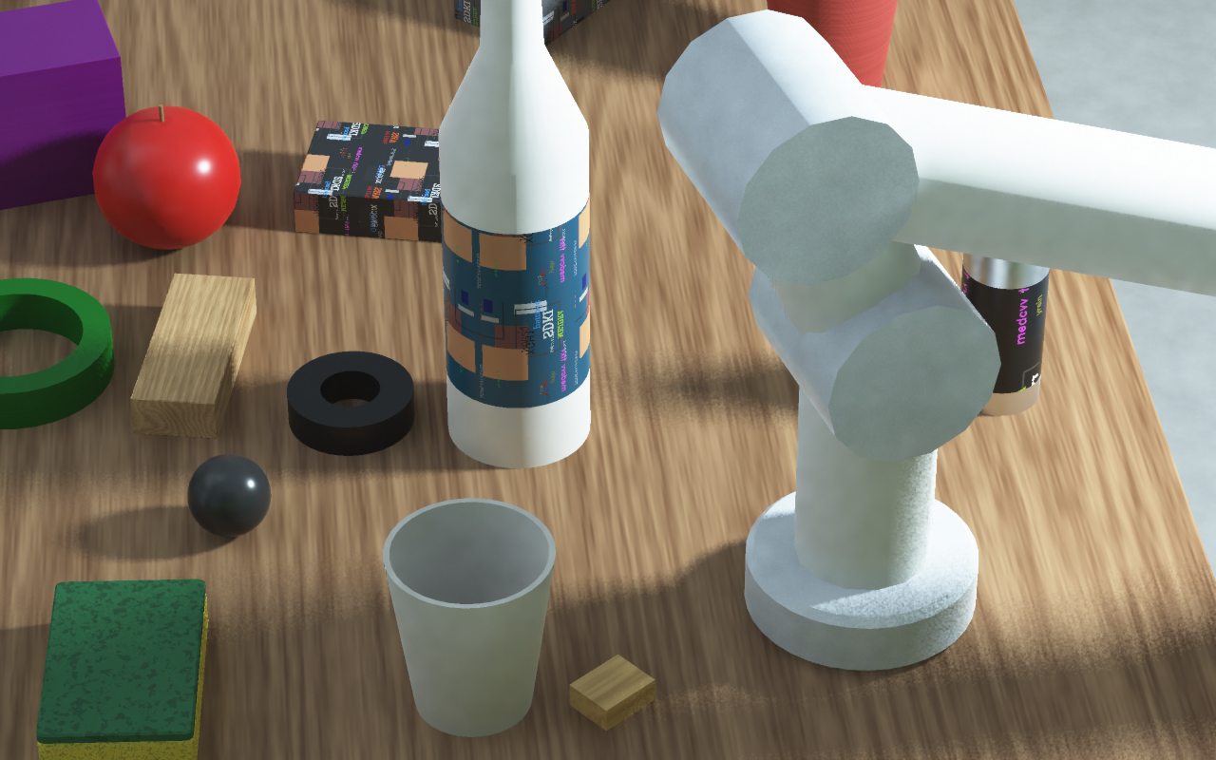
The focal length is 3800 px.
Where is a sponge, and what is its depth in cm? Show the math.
Pixel: (123, 671)
Edges: (45, 669), (203, 669)
Apparent size = 203 − 45 = 158 px
Physical size ≈ 7.7 cm
Depth = focal length × physical size / apparent size = 3800 × 7.7 / 158 = 185.2 cm
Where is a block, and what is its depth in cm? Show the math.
Pixel: (612, 692)
Edges: (581, 712), (643, 672)
Apparent size = √((643 − 581)² + (712 − 672)²) = 74 px
Physical size ≈ 3.7 cm
Depth = focal length × physical size / apparent size = 3800 × 3.7 / 74 = 190.0 cm
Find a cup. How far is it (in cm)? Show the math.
Pixel: (470, 643)
Edges: (440, 730), (477, 499)
Apparent size = √((477 − 440)² + (730 − 499)²) = 234 px
Physical size ≈ 11.3 cm
Depth = focal length × physical size / apparent size = 3800 × 11.3 / 234 = 183.5 cm
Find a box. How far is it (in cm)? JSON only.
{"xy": [370, 182], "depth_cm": 216.5}
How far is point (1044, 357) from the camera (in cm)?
207.9
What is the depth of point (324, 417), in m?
2.006
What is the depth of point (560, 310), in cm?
194.9
